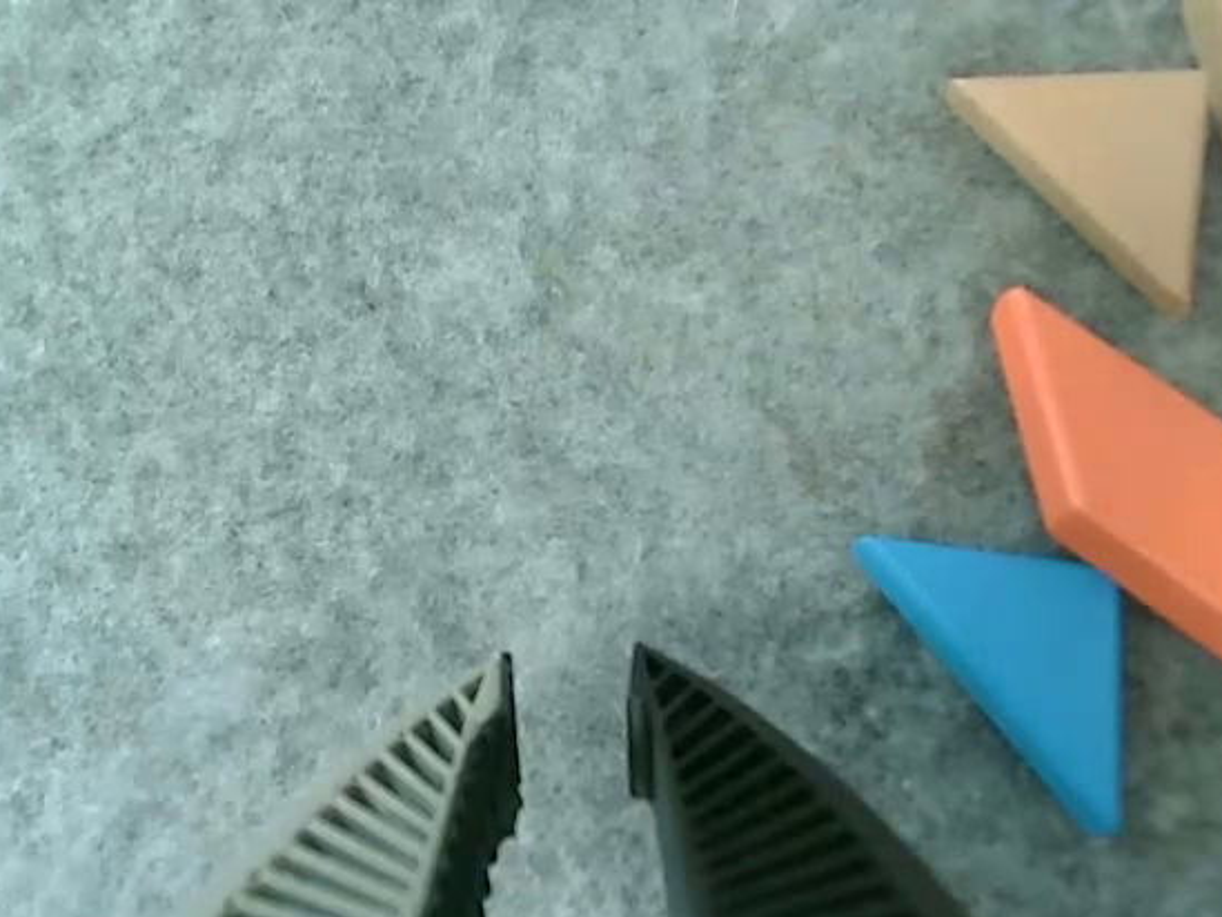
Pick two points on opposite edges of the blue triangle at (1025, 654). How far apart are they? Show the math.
Actual span ≈ 2.1 cm
Endpoints: (977, 695), (1111, 582)
Span in the image = √((1111 - 977)² + (695 - 582)²) = 175 px
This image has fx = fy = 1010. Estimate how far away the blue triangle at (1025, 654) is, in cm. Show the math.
Depth = focal length · actual span / span in the image = 1010 · 2.1 / 175 = 12.1 cm
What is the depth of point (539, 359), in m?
0.139
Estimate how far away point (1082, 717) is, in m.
0.119
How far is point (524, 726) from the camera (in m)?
0.132
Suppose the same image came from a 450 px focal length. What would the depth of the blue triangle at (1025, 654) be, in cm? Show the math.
Depth = focal length · actual span / span in the image = 450 · 2.1 / 175 = 5.4 cm
